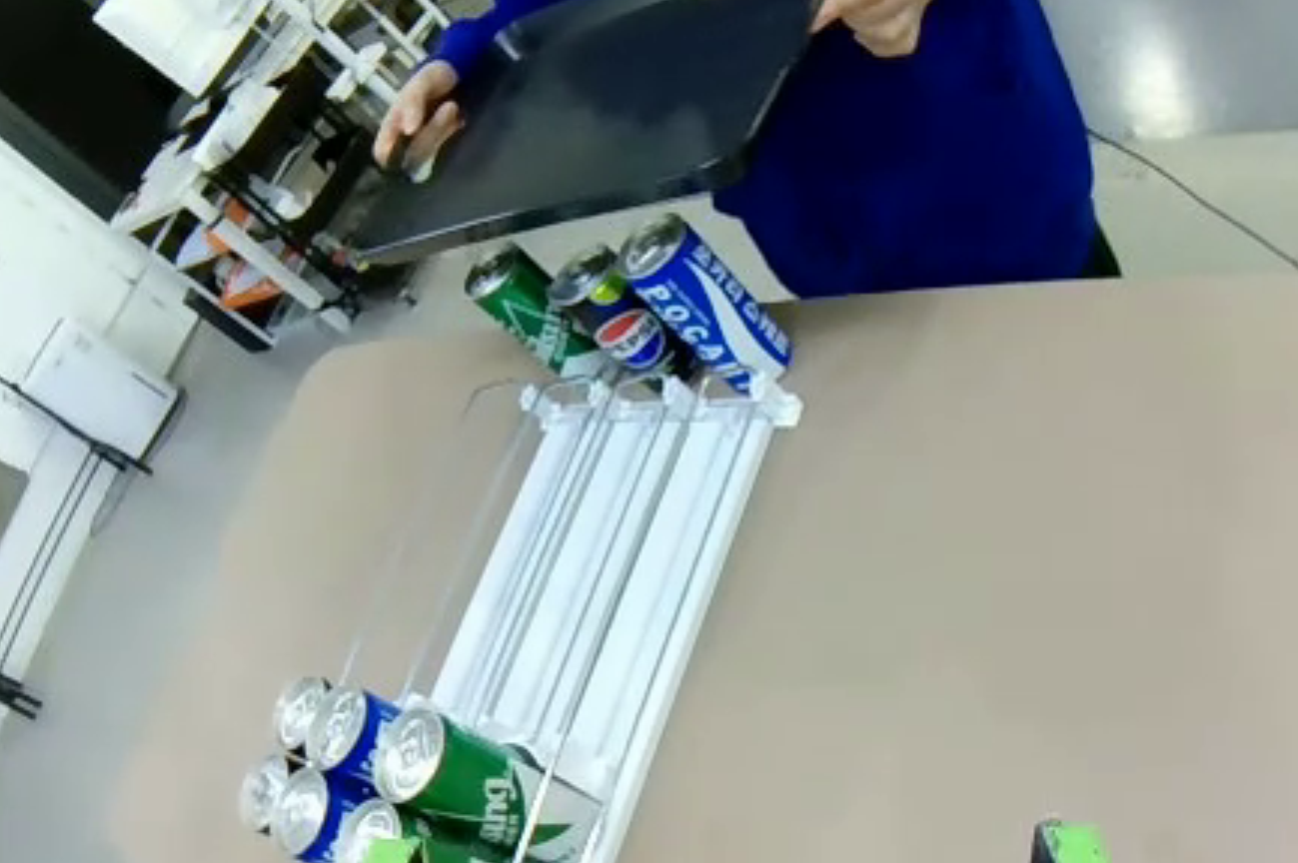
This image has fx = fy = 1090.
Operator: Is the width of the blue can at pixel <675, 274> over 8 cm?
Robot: No
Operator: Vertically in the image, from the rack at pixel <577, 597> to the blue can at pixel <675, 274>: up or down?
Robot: Up
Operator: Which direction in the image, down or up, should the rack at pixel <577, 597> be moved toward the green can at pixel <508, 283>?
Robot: Up
